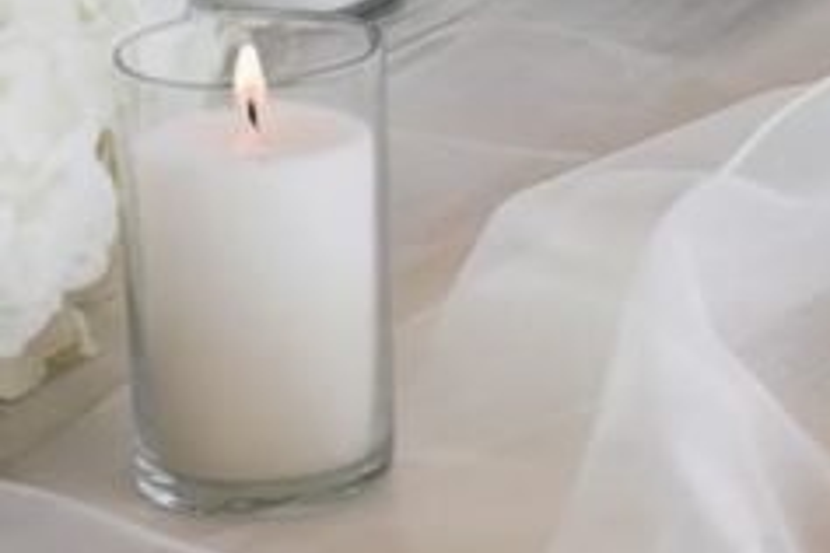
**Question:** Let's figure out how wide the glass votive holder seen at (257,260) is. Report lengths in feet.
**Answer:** 0.2 feet

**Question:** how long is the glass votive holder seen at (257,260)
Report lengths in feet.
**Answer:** 0.3 feet

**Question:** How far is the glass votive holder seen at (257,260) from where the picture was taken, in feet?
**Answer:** 5.2 feet

